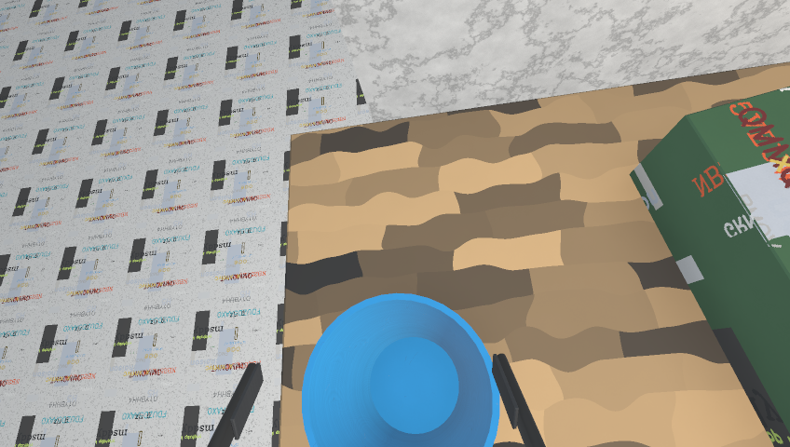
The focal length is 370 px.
Input: What move in the plane perpendicular to the gripper's axis makes the tool tip face the cup head-on?
Output: Needs 1.1 cm right and 6.5 cm down to point at the cup.
Input: At what distance from the camera does the cup appear?
Output: Close to 23.0 cm.
Input: Across and up/down, how far is the spot at pixel (463, 213) from where the TCP is pointing?
Output: Move 5.8 cm right and 1.9 cm up to align with the spot at pixel (463, 213).
Input: Estimate how far the spot at pixel (454, 360) sits to the left or right of the gripper tips.
Output: About 4.3 cm right.
Input: Across and up/down, how far is the spot at pixel (431, 211) from where the TCP is pointing?
Output: Needs 3.6 cm right and 1.9 cm up to point at the spot at pixel (431, 211).
Input: how far is the spot at pixel (463, 213) in front of gripper along the direction its pointing
Output: Roughly 13.1 cm ahead of the tips.
